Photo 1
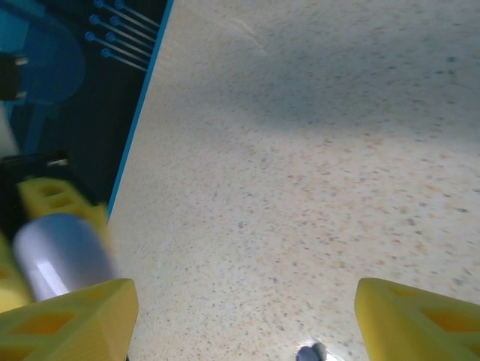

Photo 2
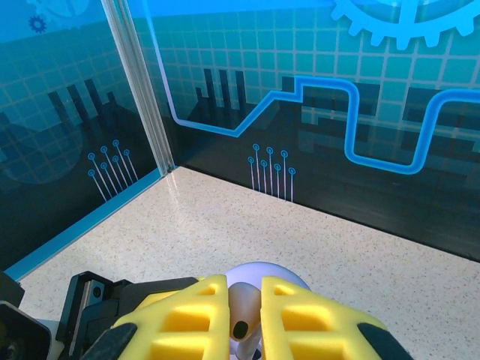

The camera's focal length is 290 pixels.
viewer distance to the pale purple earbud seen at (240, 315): 3.6 inches
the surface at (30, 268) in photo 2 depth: 25.1 inches
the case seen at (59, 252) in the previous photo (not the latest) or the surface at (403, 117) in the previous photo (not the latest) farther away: the surface at (403, 117) in the previous photo (not the latest)
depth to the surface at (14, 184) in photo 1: 5.8 inches
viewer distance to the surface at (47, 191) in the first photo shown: 5.7 inches
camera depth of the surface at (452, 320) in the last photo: 17.2 inches
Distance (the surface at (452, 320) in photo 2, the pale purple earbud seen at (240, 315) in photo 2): 19.7 inches
